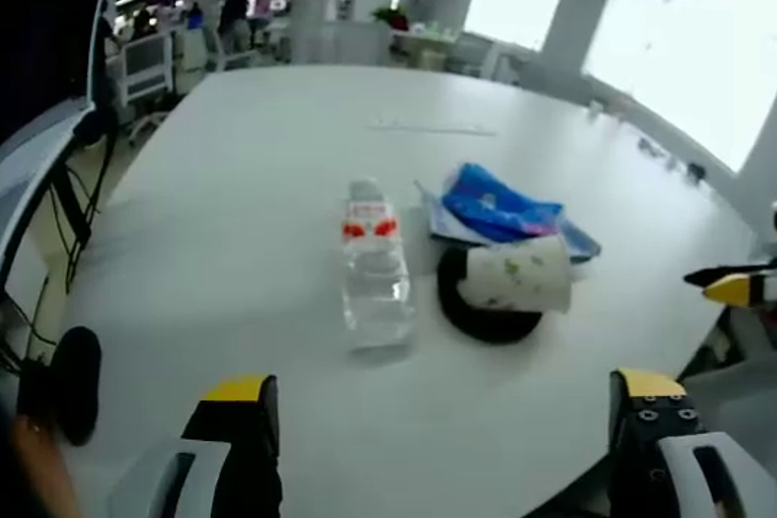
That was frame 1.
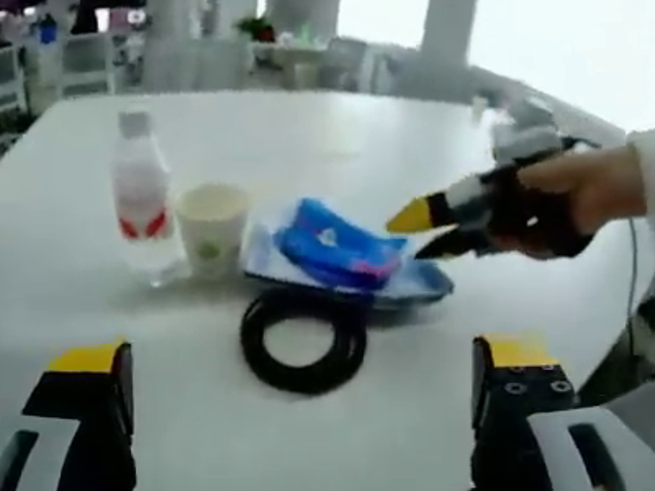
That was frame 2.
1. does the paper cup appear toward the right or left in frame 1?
right
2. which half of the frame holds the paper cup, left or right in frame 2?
left
